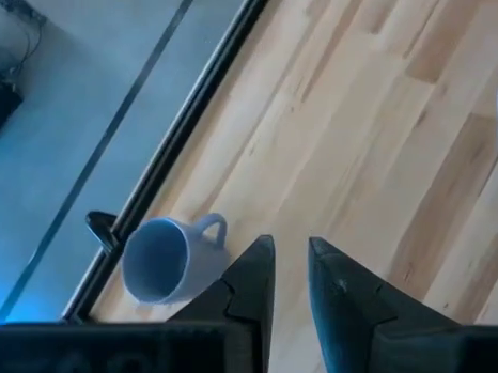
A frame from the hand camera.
Relative to the end effector, the cup located at column 176, row 261 falls on the left.
Along where the gripper points, the separation between its tips and the cup located at column 176, row 261 is 11.1 inches.
